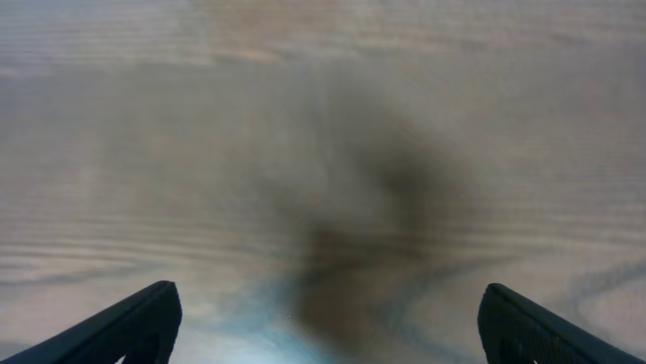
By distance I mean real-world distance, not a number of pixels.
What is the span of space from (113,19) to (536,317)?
1.325 ft

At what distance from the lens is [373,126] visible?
0.847ft

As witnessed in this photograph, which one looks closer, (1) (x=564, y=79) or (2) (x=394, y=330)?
(2) (x=394, y=330)

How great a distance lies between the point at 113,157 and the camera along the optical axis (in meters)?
0.259

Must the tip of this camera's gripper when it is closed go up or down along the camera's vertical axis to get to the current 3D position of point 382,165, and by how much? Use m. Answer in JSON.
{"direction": "up", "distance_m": 0.047}

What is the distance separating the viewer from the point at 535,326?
70 millimetres

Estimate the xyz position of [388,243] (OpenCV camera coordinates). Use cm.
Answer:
(4.3, 4.1, 22.3)

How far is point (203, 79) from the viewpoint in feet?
0.935

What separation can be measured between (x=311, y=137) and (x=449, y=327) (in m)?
0.162

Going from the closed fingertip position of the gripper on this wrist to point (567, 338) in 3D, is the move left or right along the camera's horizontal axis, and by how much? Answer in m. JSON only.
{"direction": "right", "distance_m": 0.048}

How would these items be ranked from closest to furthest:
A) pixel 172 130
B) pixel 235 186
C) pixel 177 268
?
pixel 177 268 < pixel 235 186 < pixel 172 130

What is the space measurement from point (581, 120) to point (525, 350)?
24.8 centimetres

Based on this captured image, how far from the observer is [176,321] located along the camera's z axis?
0.096 meters

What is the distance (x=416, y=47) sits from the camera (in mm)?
287

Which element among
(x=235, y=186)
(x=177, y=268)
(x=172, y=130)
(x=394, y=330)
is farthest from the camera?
(x=172, y=130)

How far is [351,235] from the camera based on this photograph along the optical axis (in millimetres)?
226

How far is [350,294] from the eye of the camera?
21.1 cm

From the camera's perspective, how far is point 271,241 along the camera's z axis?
227 mm

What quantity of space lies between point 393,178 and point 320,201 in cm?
5.6

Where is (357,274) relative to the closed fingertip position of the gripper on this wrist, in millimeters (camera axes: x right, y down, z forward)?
(22, 27, 121)

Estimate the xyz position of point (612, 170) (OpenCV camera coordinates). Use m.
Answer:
(0.207, -0.009, 0.234)

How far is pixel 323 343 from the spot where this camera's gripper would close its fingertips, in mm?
124

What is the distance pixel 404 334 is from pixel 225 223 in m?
0.139

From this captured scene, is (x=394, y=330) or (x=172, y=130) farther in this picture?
(x=172, y=130)

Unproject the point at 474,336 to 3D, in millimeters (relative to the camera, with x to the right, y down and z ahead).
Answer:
(91, 93, 198)

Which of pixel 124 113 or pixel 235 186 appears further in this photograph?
pixel 124 113

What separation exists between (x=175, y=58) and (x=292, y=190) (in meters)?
0.173
